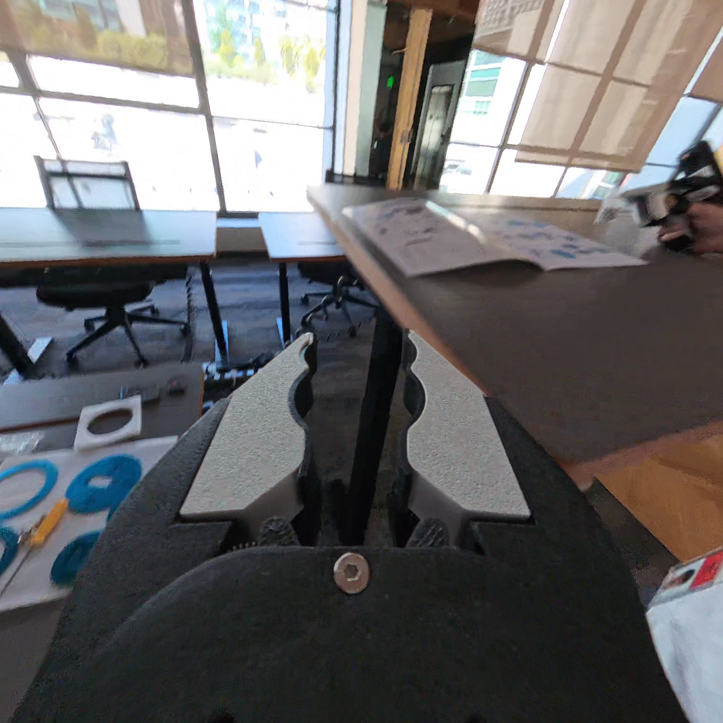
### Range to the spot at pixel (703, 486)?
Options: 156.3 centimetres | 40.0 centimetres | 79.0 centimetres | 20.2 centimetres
156.3 centimetres

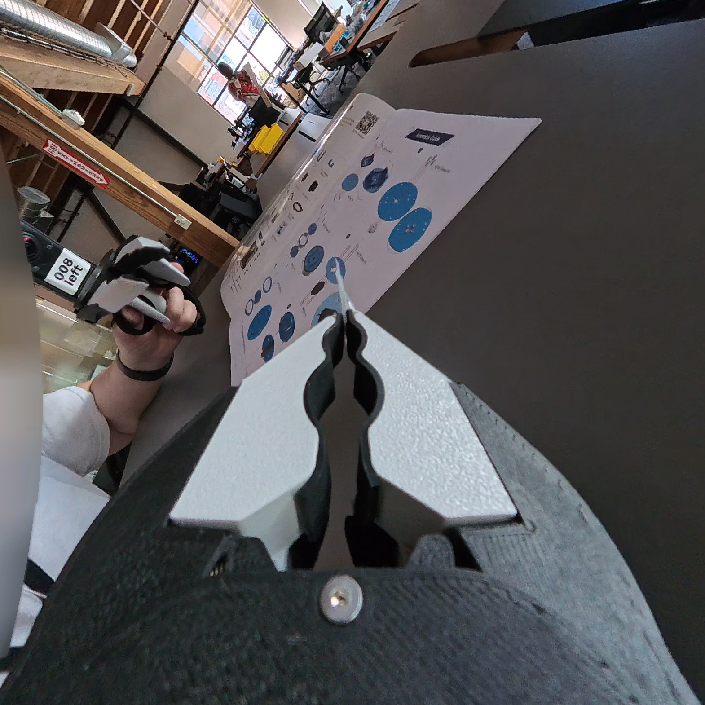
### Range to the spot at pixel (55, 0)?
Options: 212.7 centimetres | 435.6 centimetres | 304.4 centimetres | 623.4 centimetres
435.6 centimetres

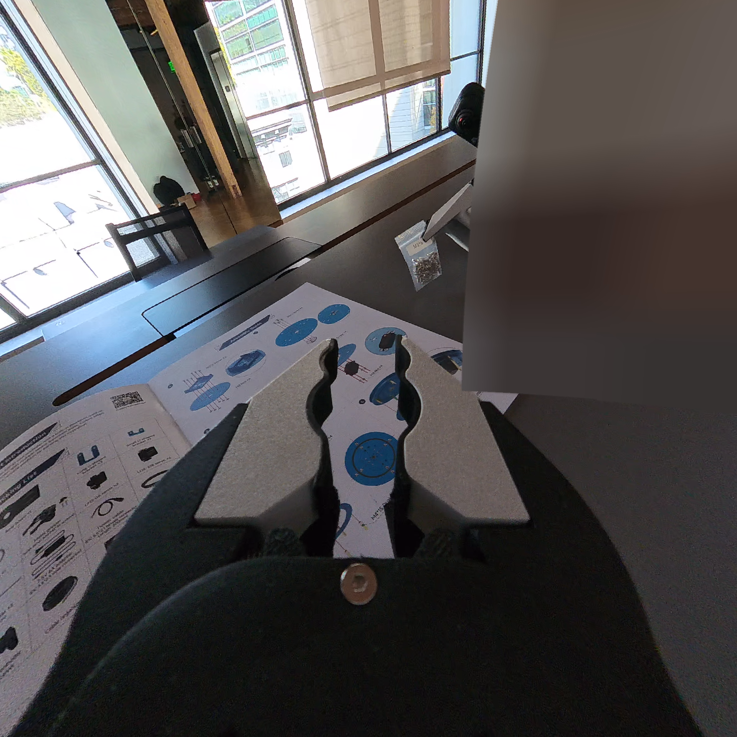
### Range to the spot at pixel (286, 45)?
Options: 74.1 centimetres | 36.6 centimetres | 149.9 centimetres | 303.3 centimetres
303.3 centimetres

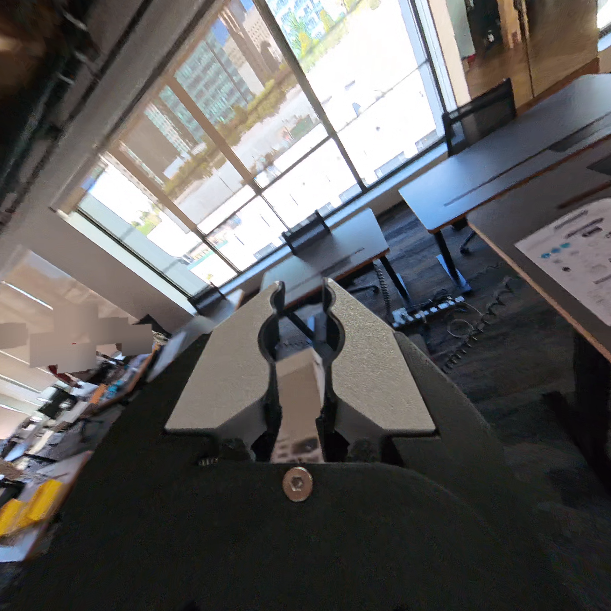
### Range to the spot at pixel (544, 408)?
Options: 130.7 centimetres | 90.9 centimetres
130.7 centimetres

